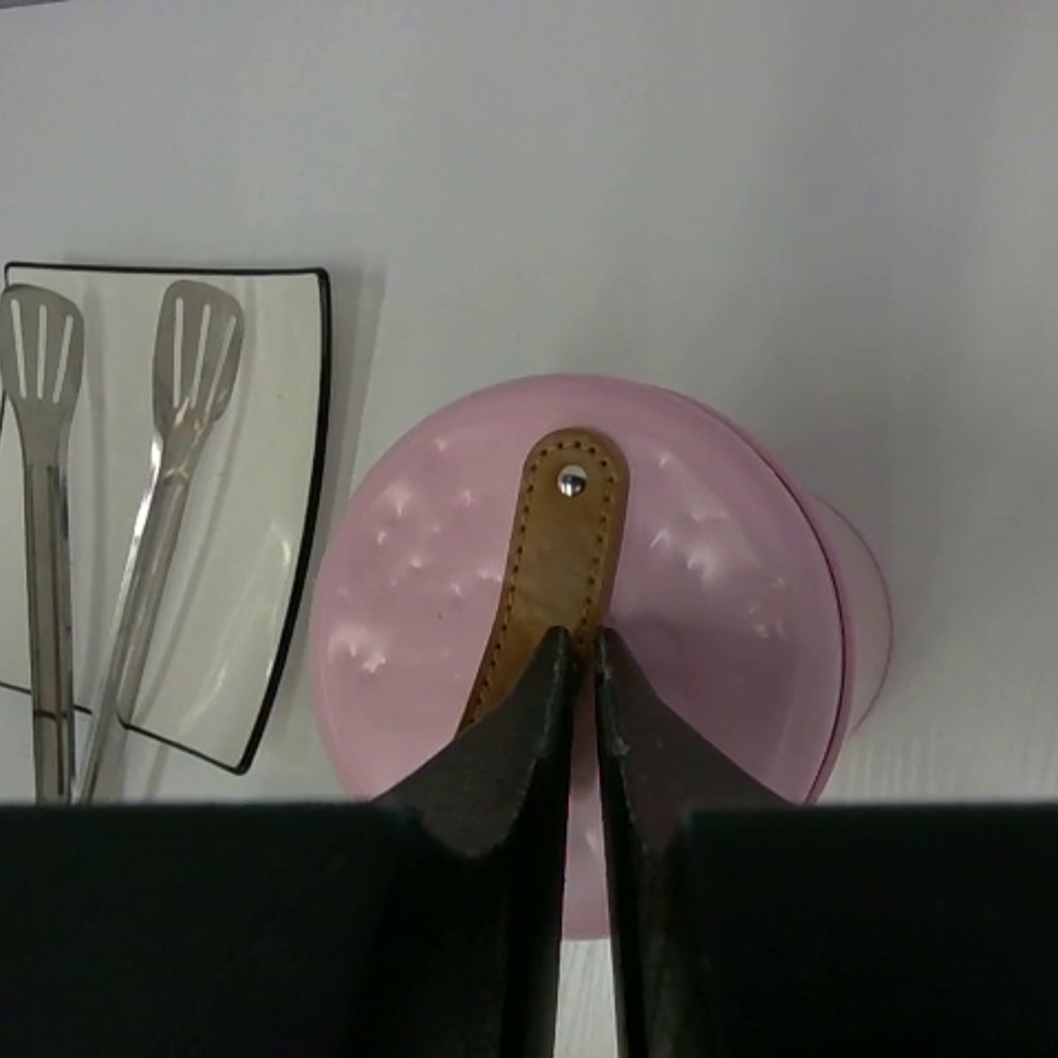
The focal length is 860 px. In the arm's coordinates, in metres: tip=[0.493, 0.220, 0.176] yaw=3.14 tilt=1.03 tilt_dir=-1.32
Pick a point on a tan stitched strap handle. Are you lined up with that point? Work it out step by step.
Tan stitched strap handle: pixel (569, 512)
Going straight down, the gripper lands at: (765, 640)
Gap right in the picture ≈ -0.006 m
Gap up in the picture ≈ 0.026 m
Picture right, in the arm's axes = (cos(yaw), sin(yaw)) = (cos(3.14), sin(3.14)) = (-1.000, 0.002)
Picture up, in the arm's axes = (-sin(yaw), cos(yaw)) = (-0.002, -1.000)
Move = gap right × picture right + gap up × picture up = -0.006 × (-1.000, 0.002) + 0.026 × (-0.002, -1.000) = (0.006, -0.026) m
New position = tip + move = (0.493, 0.220) + (0.006, -0.026) = (0.499, 0.194) m
Length of the move = √(0.006² + (-0.026)²) = 0.027 m
Lined up (within 0.02 m)? 0.027 ≥ 0.02, so no
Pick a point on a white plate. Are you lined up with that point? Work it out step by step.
White plate: pixel (252, 512)
Going straight down, the gripper lands at: (765, 640)
Gap right in the picture ≈ -0.227 m
Gap up in the picture ≈ 0.058 m
Picture right, in the arm's axes = (cos(yaw), sin(yaw)) = (cos(3.14), sin(3.14)) = (-1.000, 0.002)
Picture up, in the arm's axes = (-sin(yaw), cos(yaw)) = (-0.002, -1.000)
Move = gap right × picture right + gap up × picture up = -0.227 × (-1.000, 0.002) + 0.058 × (-0.002, -1.000) = (0.227, -0.058) m
New position = tip + move = (0.493, 0.220) + (0.227, -0.058) = (0.720, 0.162) m
Length of the move = √(0.227² + (-0.058)²) = 0.234 m
Lined up (within 0.02 m)? 0.234 ≥ 0.02, so no
